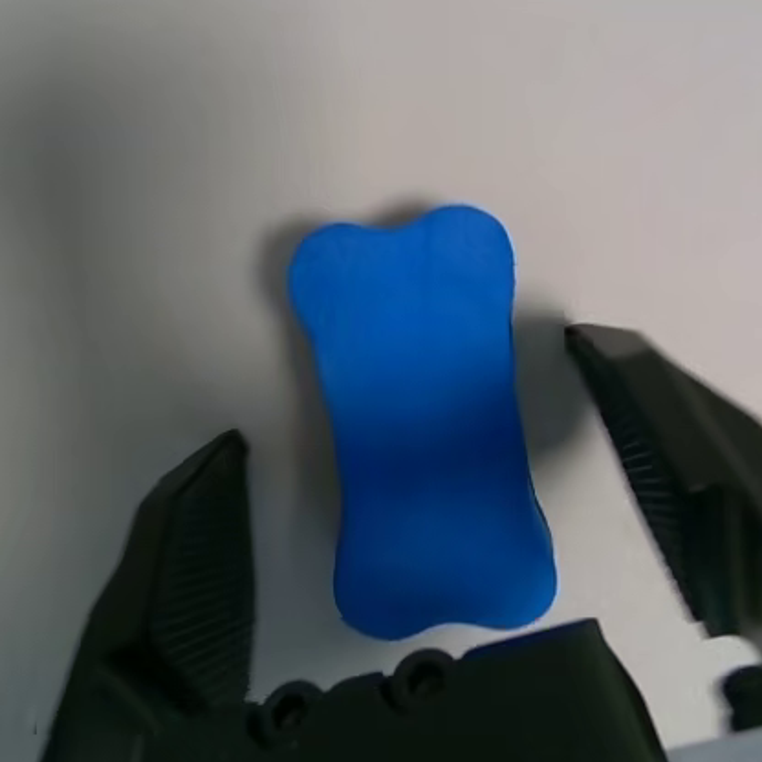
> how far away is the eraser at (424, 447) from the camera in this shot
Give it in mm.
126mm
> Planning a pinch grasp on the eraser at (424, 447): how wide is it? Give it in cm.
3.3cm
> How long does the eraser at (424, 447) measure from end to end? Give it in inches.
2.8in
